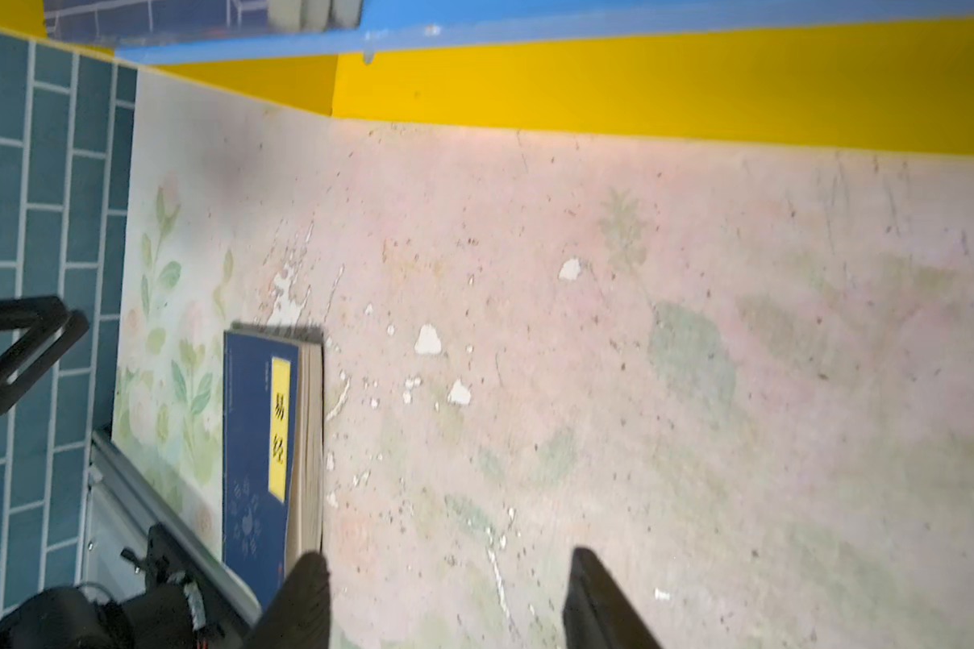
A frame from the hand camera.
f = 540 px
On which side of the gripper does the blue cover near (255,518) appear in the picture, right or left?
Left
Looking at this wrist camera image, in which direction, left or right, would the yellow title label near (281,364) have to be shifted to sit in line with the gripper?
Right
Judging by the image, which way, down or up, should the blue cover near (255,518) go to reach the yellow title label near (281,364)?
Up
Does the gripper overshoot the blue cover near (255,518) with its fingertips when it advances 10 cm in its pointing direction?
No
